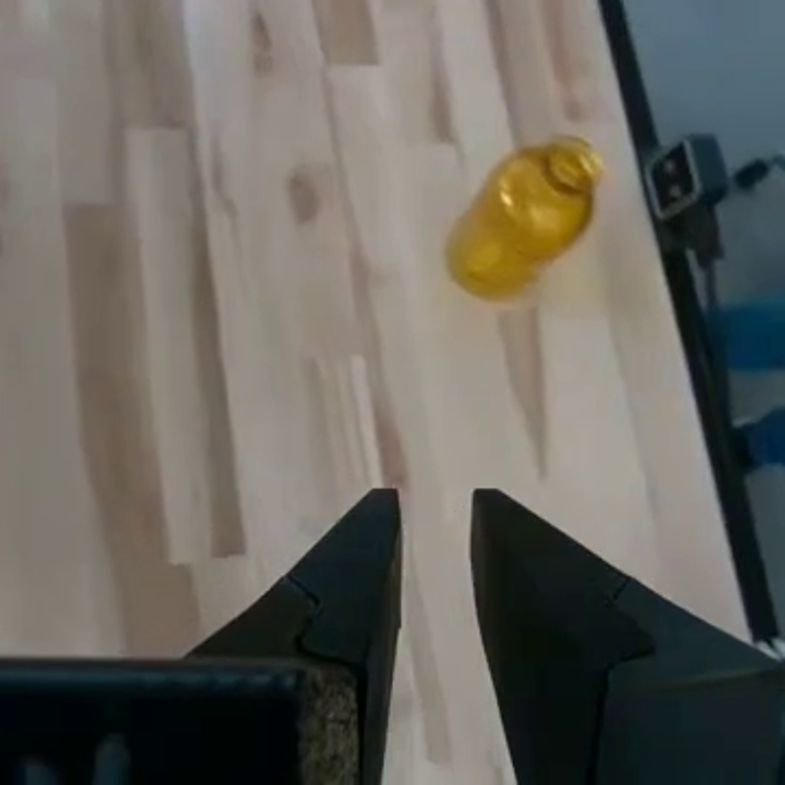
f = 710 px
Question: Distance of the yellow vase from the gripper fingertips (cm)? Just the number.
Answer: 31.2

